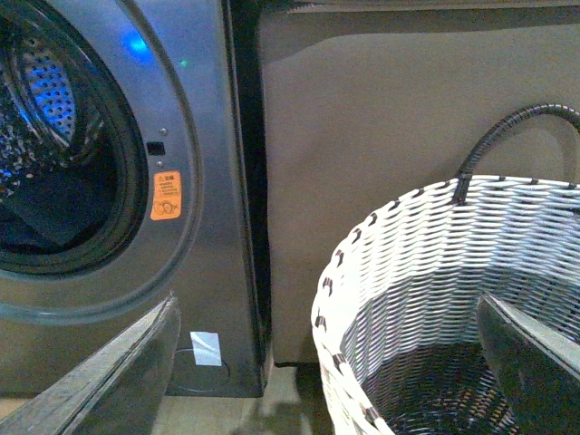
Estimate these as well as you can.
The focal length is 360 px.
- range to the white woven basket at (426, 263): 424 mm.
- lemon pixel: Not in frame.
